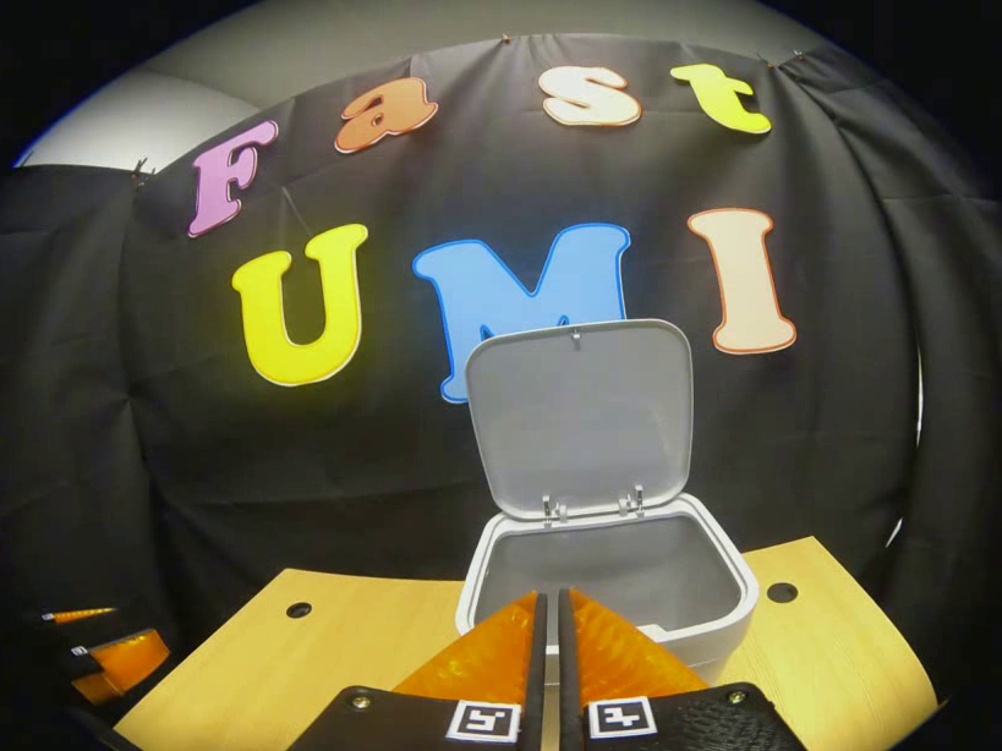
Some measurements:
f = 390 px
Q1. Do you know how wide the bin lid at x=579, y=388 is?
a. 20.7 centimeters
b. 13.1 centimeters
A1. a

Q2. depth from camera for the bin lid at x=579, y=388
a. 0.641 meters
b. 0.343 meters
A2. b

